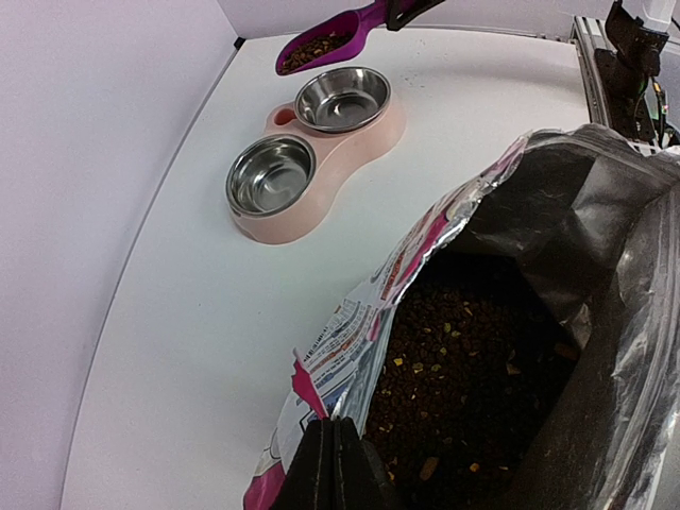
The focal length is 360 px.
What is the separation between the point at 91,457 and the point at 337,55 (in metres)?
0.698

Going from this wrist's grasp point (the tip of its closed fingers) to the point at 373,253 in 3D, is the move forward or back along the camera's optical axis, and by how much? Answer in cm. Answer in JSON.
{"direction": "forward", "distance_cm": 35.1}

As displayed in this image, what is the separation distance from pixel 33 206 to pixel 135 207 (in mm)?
204

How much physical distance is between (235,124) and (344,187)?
10.52 inches

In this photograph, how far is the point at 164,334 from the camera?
491 mm

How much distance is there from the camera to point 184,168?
614 mm

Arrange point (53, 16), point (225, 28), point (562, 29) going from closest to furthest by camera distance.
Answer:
point (53, 16)
point (562, 29)
point (225, 28)

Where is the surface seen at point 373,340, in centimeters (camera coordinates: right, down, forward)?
(1.2, 2.6, 10.0)

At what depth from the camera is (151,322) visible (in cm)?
50.6

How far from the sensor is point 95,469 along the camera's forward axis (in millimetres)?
435

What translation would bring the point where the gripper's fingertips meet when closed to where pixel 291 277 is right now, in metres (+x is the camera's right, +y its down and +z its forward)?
(-0.049, -0.016, 0.372)

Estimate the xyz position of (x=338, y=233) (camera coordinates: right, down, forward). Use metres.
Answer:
(0.011, -0.021, 0.470)

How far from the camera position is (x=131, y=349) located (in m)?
0.499

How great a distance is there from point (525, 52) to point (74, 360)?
3.080ft

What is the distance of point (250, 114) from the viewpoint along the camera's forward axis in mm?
616

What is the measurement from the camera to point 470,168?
44.9 cm

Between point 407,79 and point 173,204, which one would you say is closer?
point 407,79

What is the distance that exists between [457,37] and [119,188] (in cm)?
65.9

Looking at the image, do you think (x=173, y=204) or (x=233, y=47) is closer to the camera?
(x=173, y=204)

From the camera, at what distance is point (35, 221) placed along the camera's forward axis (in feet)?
1.364

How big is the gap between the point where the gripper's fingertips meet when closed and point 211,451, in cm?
40.3

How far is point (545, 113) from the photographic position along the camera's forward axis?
445 mm

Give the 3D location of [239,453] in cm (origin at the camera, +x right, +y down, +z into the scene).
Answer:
(-11.3, 25.4, 39.2)

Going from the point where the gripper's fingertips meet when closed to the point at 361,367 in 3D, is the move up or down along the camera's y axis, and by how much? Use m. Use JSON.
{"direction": "up", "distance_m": 0.020}

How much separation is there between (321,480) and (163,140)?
0.696 m

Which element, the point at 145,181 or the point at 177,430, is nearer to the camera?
the point at 177,430

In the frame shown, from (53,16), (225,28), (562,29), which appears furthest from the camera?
(225,28)
